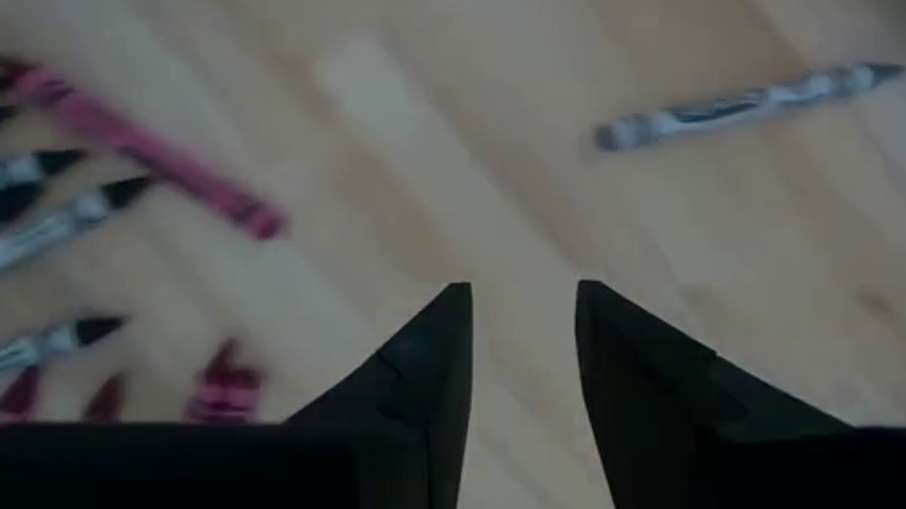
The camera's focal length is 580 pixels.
[request] Can you tell me the distance from the gripper's fingers to the magenta crayon at (143,149)?
[reply] around 124 millimetres
